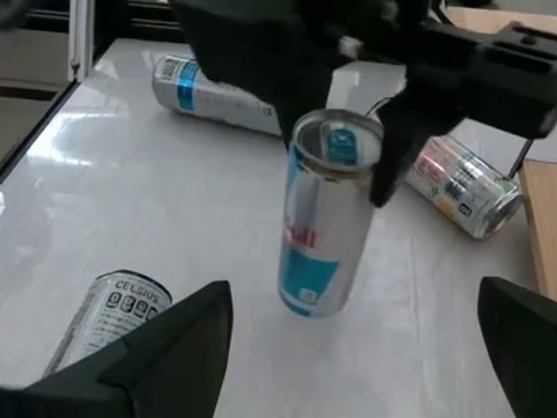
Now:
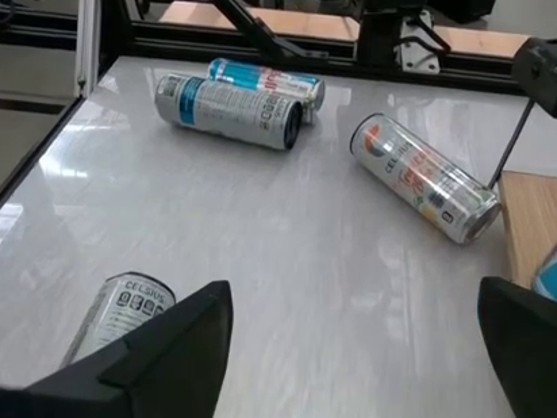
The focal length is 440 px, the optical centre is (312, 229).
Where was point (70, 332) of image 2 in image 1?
[60, 332]
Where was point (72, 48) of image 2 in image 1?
[66, 30]
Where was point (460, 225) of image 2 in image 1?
[479, 218]
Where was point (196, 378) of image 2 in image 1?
on the gripper
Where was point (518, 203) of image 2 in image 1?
[541, 195]
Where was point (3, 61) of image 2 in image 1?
[5, 48]
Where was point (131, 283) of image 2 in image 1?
[122, 282]
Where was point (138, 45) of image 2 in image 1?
[135, 26]
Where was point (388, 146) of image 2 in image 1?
hidden
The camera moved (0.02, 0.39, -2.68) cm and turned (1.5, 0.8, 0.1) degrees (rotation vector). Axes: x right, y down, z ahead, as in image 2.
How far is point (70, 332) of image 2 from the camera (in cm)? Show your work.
Match in image 1: (60, 332)
Lens distortion: small
Corrected for the turn = (60, 332) rotated by (-1.5, -0.8, -0.1) degrees = (50, 346)
Shift in x = 50 - 70 = -20 px
Pixels from centre = 50 - 312 = -262 px
Depth = (focal length * move right - pixels from centre * move ahead) / shift = (440 * 0.02 - (-262) * (-2.68)) / (-20) = (8.8 - 702.16) / (-20) = -693.36 / (-20) = 34.7 cm
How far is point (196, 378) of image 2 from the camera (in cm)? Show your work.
Match in image 1: it moves with the camera, so can't triangulate
Depth by eye: about 8.2 cm
